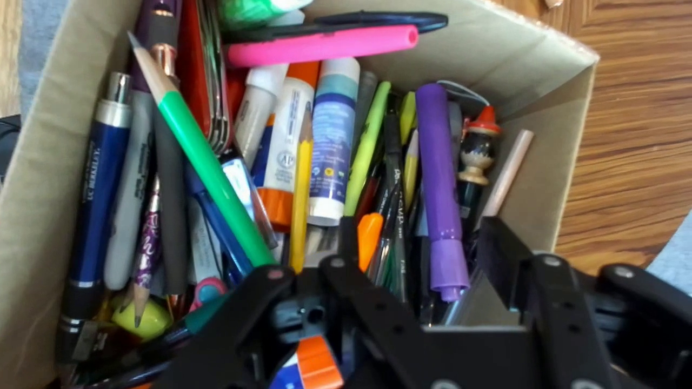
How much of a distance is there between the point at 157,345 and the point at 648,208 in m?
0.369

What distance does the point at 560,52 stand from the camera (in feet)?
0.584

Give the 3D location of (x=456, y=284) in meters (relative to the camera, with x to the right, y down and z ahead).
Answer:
(0.051, 0.041, 0.188)

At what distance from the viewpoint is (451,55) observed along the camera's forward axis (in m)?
0.201

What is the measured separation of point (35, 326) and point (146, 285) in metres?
0.040

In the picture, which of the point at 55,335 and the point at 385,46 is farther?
the point at 55,335

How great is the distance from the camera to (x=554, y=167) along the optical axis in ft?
0.612

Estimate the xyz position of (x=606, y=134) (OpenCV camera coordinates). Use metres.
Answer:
(0.205, -0.050, 0.315)

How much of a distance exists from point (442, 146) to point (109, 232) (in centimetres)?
16.3

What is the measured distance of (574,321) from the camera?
9.0cm

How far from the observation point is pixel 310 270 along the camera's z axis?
0.129m

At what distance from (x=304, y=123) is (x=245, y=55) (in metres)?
0.044

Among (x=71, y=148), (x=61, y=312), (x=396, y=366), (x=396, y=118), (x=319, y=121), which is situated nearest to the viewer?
(x=396, y=366)

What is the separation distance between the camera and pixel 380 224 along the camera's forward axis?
0.199m

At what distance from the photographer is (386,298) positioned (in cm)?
9.8

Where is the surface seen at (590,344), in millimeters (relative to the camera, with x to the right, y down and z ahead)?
(49, 30, 81)

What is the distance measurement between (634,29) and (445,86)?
0.209m

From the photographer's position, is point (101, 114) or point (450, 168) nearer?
point (101, 114)

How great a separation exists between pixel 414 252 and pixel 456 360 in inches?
5.22

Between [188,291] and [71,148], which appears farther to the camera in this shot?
[188,291]

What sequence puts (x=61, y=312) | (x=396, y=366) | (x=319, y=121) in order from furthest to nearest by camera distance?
(x=319, y=121) → (x=61, y=312) → (x=396, y=366)

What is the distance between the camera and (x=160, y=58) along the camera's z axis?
155 millimetres

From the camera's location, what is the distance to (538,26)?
0.170 m
